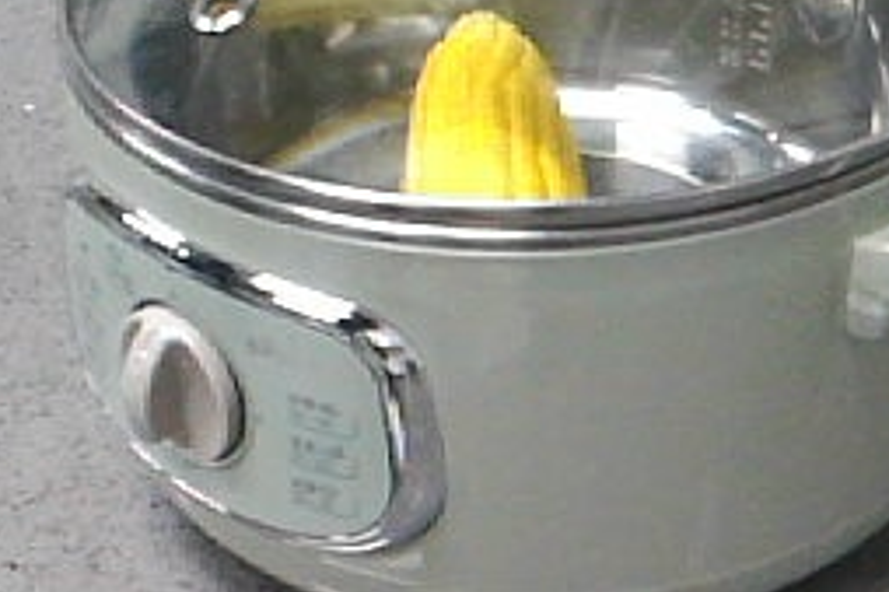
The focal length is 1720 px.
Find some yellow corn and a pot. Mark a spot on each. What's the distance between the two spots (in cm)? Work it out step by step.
Yellow corn: pixel (491, 134), depth ≈ 45.9 cm
Pot: pixel (624, 404), depth ≈ 36.9 cm
Gap in the image plane ≈ 8.1 cm
Depth gap = 45.9 - 36.9 = 9.0 cm
Distance = sqrt(gap in the image plane^2 + depth gap^2) = sqrt(8.1^2 + 9.0^2) = 12.1 cm
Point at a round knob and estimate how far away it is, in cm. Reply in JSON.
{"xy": [180, 387], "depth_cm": 40.0}
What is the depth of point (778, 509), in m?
0.401
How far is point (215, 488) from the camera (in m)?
0.417
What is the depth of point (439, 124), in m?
0.470
